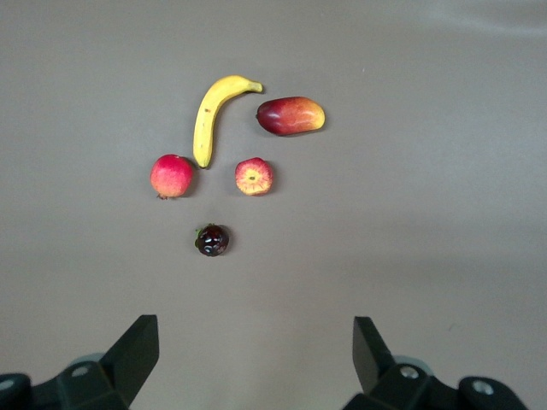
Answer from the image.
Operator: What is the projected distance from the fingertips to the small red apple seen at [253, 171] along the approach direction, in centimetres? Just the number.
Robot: 42.9
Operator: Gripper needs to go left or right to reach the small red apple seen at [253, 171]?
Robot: left
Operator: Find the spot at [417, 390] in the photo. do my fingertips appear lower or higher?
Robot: higher
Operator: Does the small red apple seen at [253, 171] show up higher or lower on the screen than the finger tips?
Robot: higher
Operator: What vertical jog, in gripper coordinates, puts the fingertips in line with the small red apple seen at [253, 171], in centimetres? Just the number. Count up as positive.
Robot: 9.1
